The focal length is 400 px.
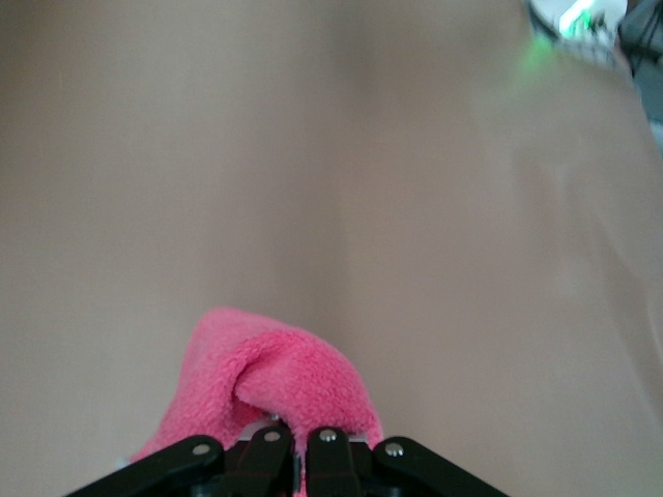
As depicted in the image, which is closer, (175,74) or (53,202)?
(53,202)

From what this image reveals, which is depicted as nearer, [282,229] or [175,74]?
[282,229]

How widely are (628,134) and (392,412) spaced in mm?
756

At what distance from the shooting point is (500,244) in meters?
0.585

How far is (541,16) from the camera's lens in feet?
2.734

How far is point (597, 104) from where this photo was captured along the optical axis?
802mm

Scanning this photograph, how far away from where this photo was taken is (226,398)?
14.5 centimetres

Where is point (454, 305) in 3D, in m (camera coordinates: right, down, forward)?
(0.155, 0.069, 0.521)

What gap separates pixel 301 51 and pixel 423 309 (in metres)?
0.422

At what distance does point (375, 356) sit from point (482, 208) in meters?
0.289

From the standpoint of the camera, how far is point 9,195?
40.7 cm

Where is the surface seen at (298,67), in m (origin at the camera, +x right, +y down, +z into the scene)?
(-0.053, -0.275, 0.593)

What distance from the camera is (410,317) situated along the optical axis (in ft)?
1.628

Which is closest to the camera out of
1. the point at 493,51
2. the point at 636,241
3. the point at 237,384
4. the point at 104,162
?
the point at 237,384

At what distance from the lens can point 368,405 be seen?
13.4 centimetres

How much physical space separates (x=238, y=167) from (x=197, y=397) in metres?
0.395

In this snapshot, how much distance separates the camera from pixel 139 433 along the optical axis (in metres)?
0.365
